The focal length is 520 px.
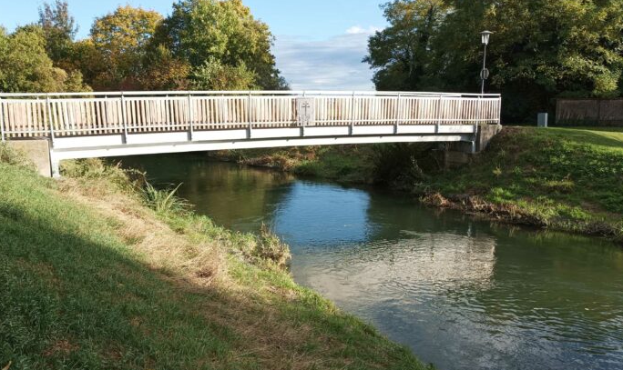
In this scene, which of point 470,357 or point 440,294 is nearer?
point 470,357

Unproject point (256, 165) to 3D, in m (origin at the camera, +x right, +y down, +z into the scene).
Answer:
(-3.76, -1.35, 35.35)

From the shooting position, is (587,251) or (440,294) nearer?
(440,294)

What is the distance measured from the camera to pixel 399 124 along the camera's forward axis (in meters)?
20.7

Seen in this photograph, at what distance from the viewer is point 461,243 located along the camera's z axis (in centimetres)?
1632

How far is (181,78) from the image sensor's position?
37.4 meters

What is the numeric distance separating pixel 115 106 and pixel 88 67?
36.3 m

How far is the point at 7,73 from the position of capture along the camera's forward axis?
84.4 ft

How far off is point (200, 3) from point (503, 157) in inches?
1208

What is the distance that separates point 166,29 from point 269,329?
1795 inches

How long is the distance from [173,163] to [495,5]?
23572mm

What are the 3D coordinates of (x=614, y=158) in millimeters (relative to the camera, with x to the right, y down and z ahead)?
(11133, -956, 19933)

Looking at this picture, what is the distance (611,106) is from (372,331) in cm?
2562

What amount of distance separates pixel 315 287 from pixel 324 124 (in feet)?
27.4

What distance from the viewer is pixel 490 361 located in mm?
8381

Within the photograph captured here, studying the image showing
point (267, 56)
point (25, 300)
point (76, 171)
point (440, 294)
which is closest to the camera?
point (25, 300)

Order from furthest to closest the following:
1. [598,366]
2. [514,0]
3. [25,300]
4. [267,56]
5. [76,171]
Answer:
[267,56] → [514,0] → [76,171] → [598,366] → [25,300]

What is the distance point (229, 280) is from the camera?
853cm

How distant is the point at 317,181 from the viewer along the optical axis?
28.6m

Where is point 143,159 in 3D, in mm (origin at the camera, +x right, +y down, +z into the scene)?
(-12913, -1955, 39537)

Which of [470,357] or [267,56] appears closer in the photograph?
[470,357]

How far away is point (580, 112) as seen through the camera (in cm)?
2890

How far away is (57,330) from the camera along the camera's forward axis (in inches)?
181
